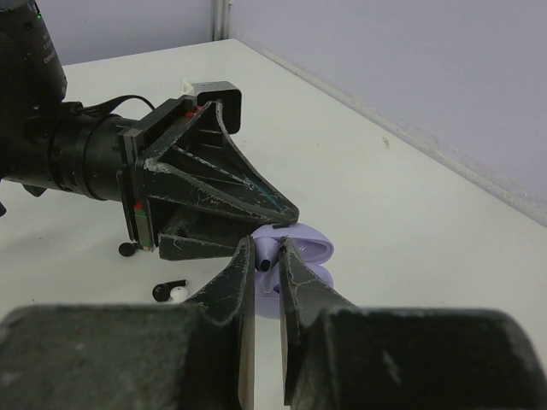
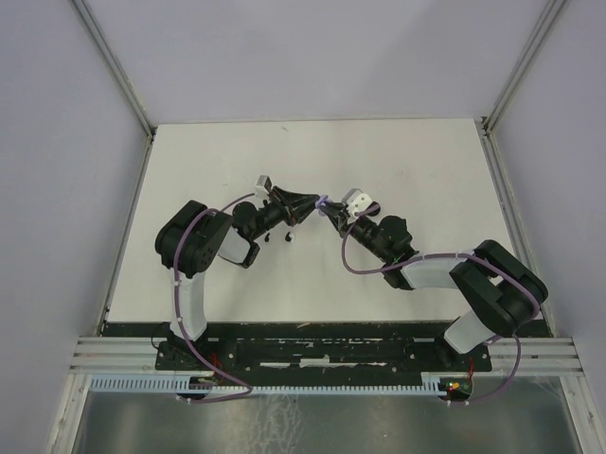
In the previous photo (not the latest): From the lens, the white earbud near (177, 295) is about 12 inches away.
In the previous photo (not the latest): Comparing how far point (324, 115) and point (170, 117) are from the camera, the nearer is point (170, 117).
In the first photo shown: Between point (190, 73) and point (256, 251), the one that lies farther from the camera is point (190, 73).
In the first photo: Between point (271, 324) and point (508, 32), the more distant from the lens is point (508, 32).
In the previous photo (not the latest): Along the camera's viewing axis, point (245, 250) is 5 inches out.
